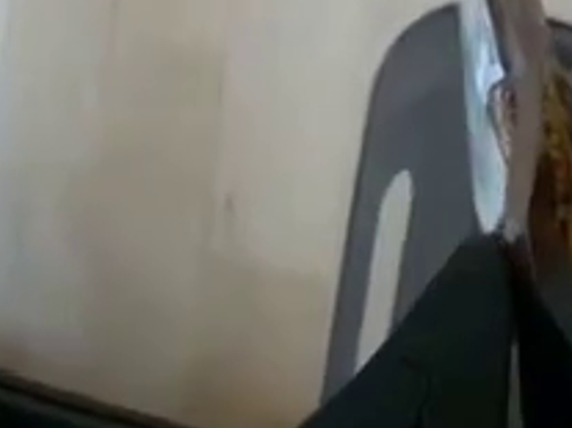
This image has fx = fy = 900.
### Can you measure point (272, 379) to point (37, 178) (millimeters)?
117

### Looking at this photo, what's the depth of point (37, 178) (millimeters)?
345

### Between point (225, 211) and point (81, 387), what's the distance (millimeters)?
91

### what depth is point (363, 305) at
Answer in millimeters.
288

